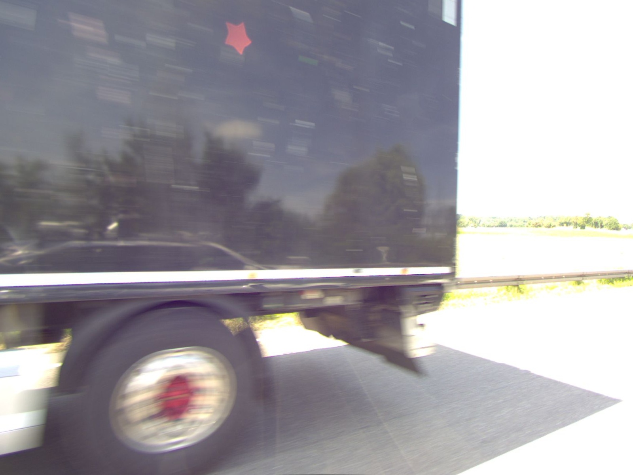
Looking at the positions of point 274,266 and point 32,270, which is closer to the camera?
point 32,270

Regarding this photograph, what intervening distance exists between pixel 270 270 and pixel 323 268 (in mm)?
410

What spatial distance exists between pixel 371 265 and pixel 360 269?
120 millimetres

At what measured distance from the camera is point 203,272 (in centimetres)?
235

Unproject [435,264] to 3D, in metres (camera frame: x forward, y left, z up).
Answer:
(3.44, -1.06, -0.23)

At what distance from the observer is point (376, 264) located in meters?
3.07

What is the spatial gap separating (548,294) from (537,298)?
49.4 inches

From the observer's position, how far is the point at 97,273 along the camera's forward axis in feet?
6.64

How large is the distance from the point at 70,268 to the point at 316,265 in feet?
4.83

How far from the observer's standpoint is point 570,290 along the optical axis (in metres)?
11.7

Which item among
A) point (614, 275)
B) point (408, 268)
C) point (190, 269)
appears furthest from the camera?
point (614, 275)

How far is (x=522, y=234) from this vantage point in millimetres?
3862

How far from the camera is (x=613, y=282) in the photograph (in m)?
14.2

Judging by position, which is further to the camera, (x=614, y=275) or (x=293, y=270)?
(x=614, y=275)

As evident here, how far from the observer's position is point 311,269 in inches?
109

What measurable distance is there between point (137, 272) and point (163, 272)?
0.42 ft

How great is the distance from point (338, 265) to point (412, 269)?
783mm

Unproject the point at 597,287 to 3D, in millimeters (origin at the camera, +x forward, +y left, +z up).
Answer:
(12711, -9325, -1599)

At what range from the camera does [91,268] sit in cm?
208

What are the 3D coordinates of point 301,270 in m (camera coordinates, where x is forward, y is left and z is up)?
(2.72, 0.10, -0.22)

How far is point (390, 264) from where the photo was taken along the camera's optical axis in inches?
124

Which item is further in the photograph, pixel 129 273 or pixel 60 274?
pixel 129 273

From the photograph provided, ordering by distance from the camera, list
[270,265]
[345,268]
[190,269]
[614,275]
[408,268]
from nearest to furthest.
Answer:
[190,269] → [270,265] → [345,268] → [408,268] → [614,275]
